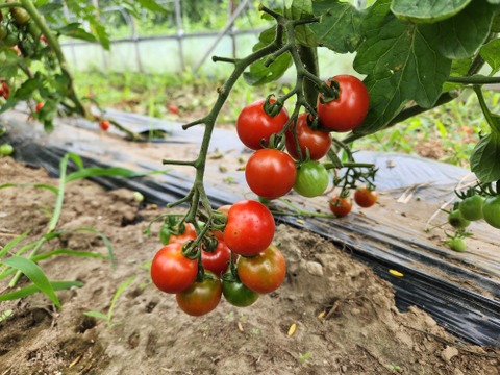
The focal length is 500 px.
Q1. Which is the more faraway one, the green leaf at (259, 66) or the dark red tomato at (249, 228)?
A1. The green leaf.

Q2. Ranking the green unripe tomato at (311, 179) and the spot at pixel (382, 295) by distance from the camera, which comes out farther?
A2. The spot at pixel (382, 295).

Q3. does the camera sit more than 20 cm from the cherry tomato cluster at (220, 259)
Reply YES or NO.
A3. YES.

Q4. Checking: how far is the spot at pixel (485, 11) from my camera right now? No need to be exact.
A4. 21 cm.

